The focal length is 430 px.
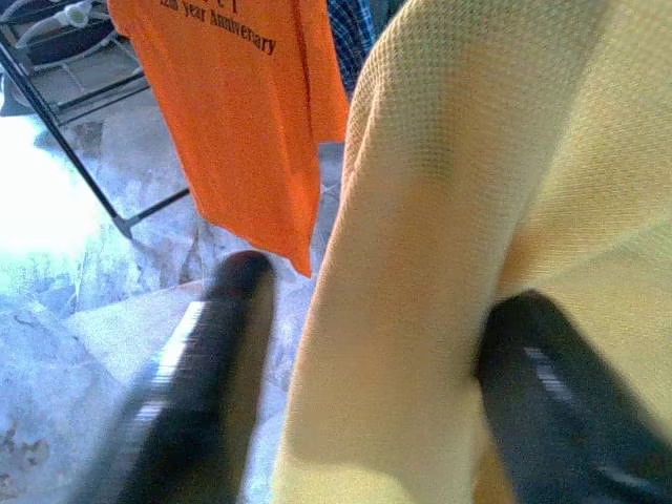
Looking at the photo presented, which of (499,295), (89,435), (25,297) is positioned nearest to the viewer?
(499,295)

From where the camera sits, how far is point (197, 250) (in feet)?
3.496

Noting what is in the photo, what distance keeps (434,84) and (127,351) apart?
989 mm

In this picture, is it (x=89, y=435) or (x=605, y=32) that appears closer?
(x=605, y=32)

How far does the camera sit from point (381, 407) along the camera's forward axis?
0.094m

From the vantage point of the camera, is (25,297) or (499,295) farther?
(25,297)

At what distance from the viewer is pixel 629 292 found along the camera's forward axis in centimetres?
9.3

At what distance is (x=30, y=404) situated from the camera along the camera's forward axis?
33.30 inches

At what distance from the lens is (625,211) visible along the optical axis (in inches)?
2.84

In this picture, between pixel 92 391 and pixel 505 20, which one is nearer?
pixel 505 20

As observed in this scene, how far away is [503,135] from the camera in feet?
0.219

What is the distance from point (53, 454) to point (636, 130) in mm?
1008

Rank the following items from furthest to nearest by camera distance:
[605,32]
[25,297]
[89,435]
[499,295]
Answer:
[25,297]
[89,435]
[499,295]
[605,32]

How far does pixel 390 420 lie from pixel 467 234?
0.047 m

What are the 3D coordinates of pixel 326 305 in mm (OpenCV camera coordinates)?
(-3, 11, 89)

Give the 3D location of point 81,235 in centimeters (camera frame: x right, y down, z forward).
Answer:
(-68.8, -4.3, 112.5)

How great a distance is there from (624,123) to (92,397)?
1002 millimetres

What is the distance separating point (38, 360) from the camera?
0.903 meters

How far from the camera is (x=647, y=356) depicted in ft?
0.337

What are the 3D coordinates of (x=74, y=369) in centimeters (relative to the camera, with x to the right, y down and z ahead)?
(-55.8, 24.9, 88.7)

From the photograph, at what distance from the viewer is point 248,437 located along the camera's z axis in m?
0.084

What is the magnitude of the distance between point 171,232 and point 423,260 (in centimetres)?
112.7
